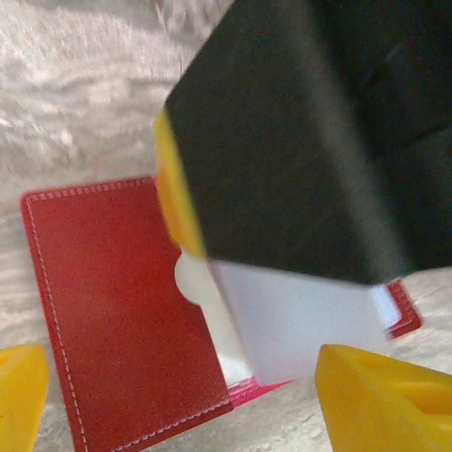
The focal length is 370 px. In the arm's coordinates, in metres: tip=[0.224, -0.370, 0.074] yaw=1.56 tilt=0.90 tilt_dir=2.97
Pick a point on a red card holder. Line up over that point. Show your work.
Red card holder: pixel (141, 380)
Going straight down, the gripper lands at: (156, 376)
Offset right in the image ≈ -0.005 m
Offset up in the image ≈ -0.002 m
Image right, in the arm's axes = (cos(yaw), sin(yaw)) = (cos(1.56), sin(1.56)) = (0.011, 1.000)
Image up, in the arm's axes = (-sin(yaw), cos(yaw)) = (-1.000, 0.011)
Move = offset right × image right + offset up × image up = -0.005 × (0.011, 1.000) + (-0.002) × (-1.000, 0.011) = (0.002, -0.005) m
New position = tip + move = (0.224, -0.370) + (0.002, -0.005) = (0.226, -0.375) m
Length of the move = √(0.002² + (-0.005)²) = 0.005 m
Lined up to begin with (within 0.02 m)? 0.005 < 0.02, so yes
